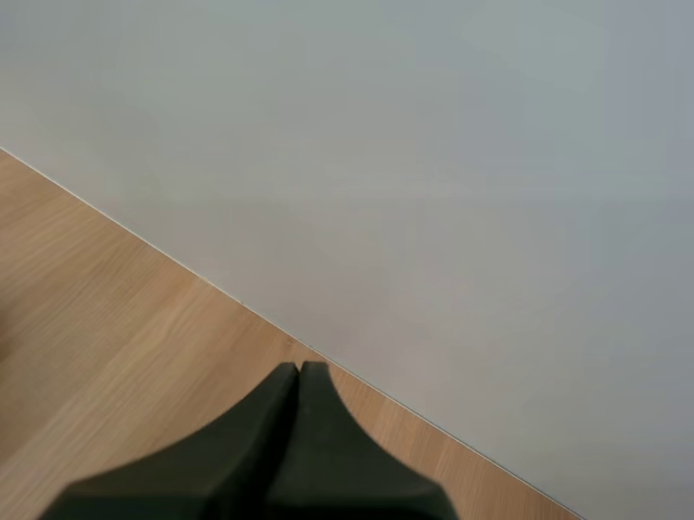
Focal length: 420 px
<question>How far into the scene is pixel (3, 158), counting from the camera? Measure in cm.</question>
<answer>50.5</answer>
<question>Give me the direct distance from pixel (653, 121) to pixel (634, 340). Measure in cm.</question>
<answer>16.4</answer>
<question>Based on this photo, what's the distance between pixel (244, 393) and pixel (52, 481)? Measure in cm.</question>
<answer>17.1</answer>
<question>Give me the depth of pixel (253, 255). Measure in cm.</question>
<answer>42.9</answer>
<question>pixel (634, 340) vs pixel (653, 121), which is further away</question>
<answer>pixel (634, 340)</answer>
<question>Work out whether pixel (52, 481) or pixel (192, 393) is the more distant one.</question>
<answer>pixel (192, 393)</answer>
